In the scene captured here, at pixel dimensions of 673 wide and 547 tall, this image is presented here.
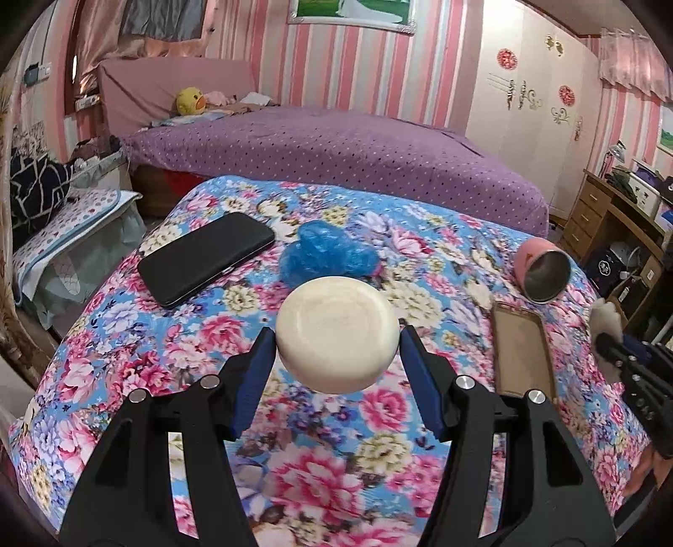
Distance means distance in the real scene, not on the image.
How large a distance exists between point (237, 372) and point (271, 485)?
0.10 metres

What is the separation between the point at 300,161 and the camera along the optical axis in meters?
0.89

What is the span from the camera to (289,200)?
370 mm

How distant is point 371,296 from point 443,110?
2932 millimetres

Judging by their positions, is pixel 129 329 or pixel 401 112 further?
pixel 401 112

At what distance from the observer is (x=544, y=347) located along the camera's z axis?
20.2 cm

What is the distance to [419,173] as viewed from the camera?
0.85m

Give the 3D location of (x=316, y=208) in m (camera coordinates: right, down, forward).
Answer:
(-0.028, -0.084, 0.359)

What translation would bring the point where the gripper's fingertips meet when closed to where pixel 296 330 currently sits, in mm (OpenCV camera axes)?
(-17, -8, -21)

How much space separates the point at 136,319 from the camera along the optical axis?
0.595 feet

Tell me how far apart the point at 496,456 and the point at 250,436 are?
17.6 cm

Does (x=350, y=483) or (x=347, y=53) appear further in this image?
(x=347, y=53)

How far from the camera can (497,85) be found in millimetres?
1491

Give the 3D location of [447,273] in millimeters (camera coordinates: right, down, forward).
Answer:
(131, 7, 287)

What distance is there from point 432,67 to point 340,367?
9.816 feet

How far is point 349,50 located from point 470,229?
2.73m

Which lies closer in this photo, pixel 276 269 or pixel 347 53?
pixel 276 269

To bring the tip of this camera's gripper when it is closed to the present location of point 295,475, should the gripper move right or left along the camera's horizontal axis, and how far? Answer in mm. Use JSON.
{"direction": "left", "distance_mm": 24}

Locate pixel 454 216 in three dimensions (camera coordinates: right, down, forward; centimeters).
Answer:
(18.8, -8.2, 37.8)

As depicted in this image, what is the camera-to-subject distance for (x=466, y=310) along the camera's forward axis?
24.5 cm

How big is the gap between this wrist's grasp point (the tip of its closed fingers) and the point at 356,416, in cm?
7.2

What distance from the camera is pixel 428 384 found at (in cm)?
7.5

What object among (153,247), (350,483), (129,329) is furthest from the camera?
(153,247)

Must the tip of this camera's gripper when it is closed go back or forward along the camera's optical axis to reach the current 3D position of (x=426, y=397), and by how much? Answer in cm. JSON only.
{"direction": "back", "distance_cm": 5.6}

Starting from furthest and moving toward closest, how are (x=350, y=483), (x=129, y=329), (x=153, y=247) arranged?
(x=153, y=247) → (x=129, y=329) → (x=350, y=483)

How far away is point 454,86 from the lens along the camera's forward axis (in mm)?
2045

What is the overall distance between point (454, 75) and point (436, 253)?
2.83 meters
